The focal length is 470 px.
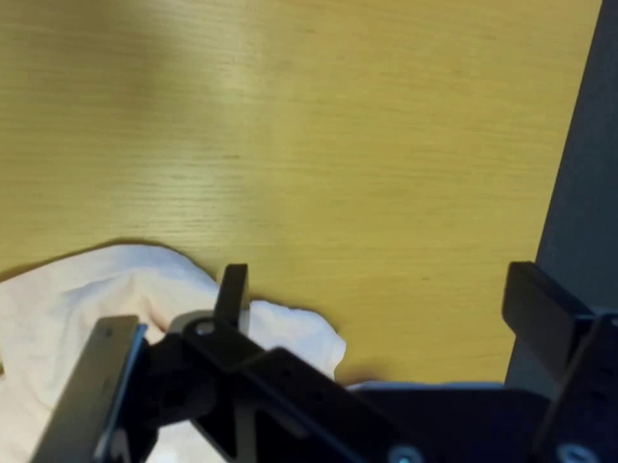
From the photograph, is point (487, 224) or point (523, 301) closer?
point (523, 301)

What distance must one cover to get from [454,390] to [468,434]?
13 millimetres

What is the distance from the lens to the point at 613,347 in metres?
0.105

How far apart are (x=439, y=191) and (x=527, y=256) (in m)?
0.123

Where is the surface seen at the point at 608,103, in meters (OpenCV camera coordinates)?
(0.756, -0.325, 1.220)

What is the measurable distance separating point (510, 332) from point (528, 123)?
200 mm

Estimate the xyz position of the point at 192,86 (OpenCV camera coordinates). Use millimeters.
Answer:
(-76, -95, 306)

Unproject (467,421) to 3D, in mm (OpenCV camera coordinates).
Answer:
(29, 35, 88)

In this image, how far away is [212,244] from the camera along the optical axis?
0.342 meters

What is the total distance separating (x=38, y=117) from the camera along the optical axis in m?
0.281

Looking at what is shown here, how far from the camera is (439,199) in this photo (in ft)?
1.310

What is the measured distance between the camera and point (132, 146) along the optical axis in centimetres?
30.4

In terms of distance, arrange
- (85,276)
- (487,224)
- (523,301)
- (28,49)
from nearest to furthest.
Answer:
1. (523,301)
2. (28,49)
3. (85,276)
4. (487,224)

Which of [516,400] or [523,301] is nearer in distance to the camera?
[516,400]

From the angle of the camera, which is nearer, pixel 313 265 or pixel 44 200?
pixel 44 200

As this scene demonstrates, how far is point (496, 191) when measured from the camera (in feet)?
1.366

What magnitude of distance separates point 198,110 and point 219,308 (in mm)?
217

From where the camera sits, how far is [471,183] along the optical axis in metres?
0.405

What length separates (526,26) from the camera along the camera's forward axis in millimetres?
381

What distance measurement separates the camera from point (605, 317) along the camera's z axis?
4.87 inches

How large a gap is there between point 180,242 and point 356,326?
169 millimetres

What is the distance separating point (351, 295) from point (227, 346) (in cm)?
29.6

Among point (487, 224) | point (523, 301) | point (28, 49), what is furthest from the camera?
point (487, 224)
